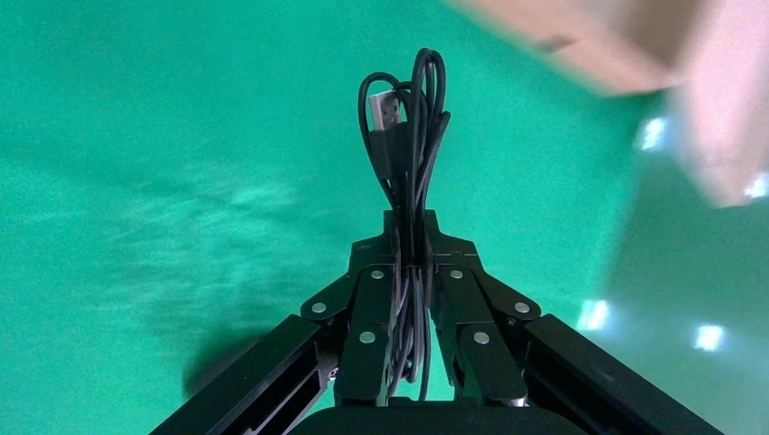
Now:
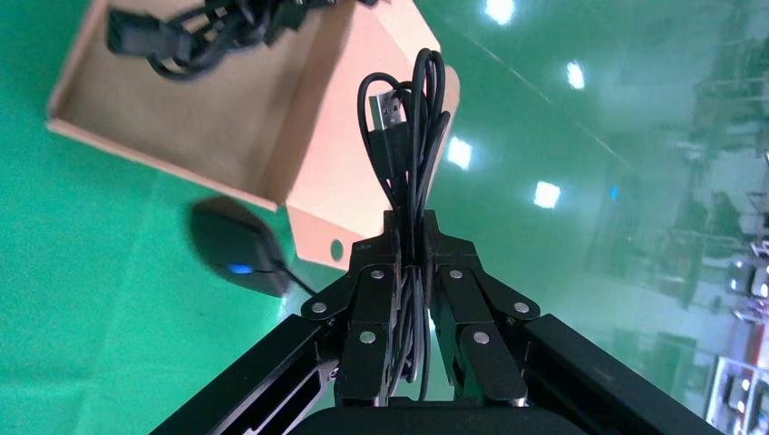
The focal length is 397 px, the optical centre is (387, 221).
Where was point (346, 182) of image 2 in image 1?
[734, 56]
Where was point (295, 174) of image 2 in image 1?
[696, 31]
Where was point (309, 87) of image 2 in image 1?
out of view
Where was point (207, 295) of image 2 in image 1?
[557, 190]
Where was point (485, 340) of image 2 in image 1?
on the gripper
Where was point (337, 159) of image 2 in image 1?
[736, 18]
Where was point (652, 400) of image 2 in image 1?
on the gripper
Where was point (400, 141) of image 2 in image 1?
moved
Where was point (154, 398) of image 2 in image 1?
hidden
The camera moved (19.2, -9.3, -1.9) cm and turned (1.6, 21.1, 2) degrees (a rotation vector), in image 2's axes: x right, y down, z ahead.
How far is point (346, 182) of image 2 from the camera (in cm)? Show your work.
Match in image 1: (734, 56)
Lens distortion: small
Without the rotation = (734, 56) rotated by (-1.6, -21.1, -2) degrees = (526, 92)
Parallax in x = 526 - 346 = 180 px
Pixels from centre = 526 - 387 = 139 px
Depth = (focal length * move right - pixels from centre * move ahead) / parallax = (397 * 19.2 - 139 * (-1.9)) / 180 = (7622.4 - (-264.1)) / 180 = 7886.5 / 180 = 43.8 cm
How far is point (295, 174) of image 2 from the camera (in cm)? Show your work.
Match in image 1: (696, 31)
Lens distortion: small
Without the rotation = (696, 31) rotated by (-1.6, -21.1, -2) degrees = (500, 69)
Parallax in x = 500 - 295 = 205 px
Pixels from centre = 500 - 387 = 113 px
Depth = (focal length * move right - pixels from centre * move ahead) / parallax = (397 * 19.2 - 113 * (-1.9)) / 205 = (7622.4 - (-214.7)) / 205 = 7837.1 / 205 = 38.2 cm
